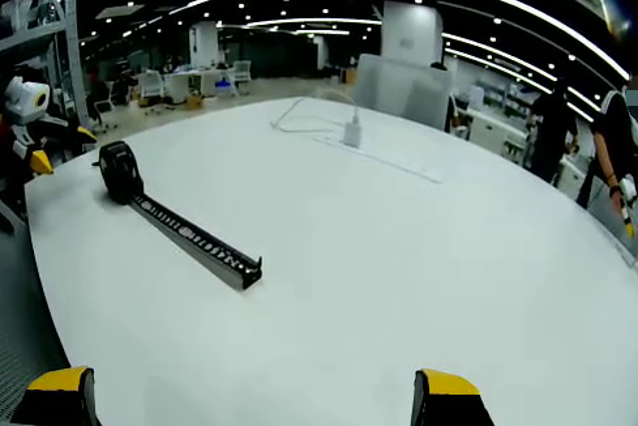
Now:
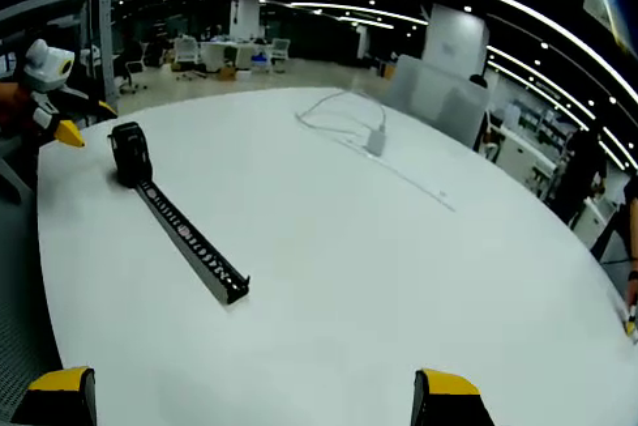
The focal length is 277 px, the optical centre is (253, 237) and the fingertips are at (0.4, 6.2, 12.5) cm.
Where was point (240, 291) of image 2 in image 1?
[254, 274]
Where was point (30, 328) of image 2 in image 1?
[35, 339]
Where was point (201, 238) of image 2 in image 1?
[205, 234]
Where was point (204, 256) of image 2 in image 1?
[210, 250]
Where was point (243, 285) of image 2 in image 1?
[255, 268]
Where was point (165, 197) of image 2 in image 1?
[161, 206]
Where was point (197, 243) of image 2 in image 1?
[202, 240]
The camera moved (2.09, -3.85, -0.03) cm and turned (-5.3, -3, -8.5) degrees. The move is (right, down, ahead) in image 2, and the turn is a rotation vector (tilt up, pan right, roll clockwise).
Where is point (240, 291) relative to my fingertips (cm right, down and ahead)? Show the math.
Match in image 1: (254, 274)
Lens distortion: small
With the camera's turn undone = (254, 274) rotated by (5.3, 3, 8.5) degrees = (265, 249)
Shift in y = 249 - 291 = -42 px
Pixels from centre = 249 - 237 = 12 px
Depth = (focal length * move down - pixels from centre * move ahead) / shift = (277 * (-3.85) - 12 * (-0.03)) / (-42) = (-1066.45 - (-0.36)) / (-42) = -1066.09 / (-42) = 25.4 cm
Right of the camera = (x - centre x) * depth / focal length = (240 - 253) * 25.4 / 277 = -1.2 cm
Down from the camera = (y - centre y) * depth / focal length = (291 - 237) * 25.4 / 277 = 5.0 cm
Offset = (right, down, depth) - fingertips = (-1.2, 5.0, 25.4) - (0.4, 6.2, 12.5) = (-1.6, -1.2, 12.9) cm
Would closing now pinch that exact spot? no
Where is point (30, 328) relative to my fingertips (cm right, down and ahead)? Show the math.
Match in image 1: (35, 339)
Lens distortion: too large to triangulate
Depth ≈ 20.8 cm
Right of the camera ≈ -23.3 cm
Down from the camera ≈ 9.5 cm
Offset = (right, down, depth) - fingertips = (-23.3, 9.5, 20.8) - (0.4, 6.2, 12.5) = (-23.7, 3.3, 8.3) cm
Would closing now pinch that exact spot? no
